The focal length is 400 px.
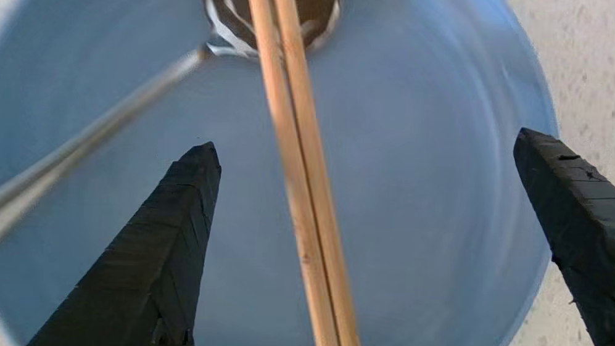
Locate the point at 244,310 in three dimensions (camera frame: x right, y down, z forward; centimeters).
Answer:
(-2.6, 5.9, 17.4)

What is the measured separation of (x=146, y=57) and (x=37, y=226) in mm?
79

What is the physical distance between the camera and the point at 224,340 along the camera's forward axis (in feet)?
0.57

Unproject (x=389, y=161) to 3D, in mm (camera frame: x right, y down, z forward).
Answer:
(37, -5, 180)

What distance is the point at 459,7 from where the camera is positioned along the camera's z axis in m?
0.17

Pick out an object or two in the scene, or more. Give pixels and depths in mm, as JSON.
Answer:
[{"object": "blue plate", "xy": [435, 125], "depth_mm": 181}]

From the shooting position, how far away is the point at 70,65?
6.52 inches

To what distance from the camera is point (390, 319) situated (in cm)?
17.9

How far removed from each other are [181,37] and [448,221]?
144 mm

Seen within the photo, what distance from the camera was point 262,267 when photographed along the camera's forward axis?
6.87 inches

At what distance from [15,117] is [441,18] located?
0.18 meters

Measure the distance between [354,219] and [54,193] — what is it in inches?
4.77

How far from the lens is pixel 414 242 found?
0.18 meters

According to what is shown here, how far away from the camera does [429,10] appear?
179 millimetres

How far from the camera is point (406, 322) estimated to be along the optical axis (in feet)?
0.59
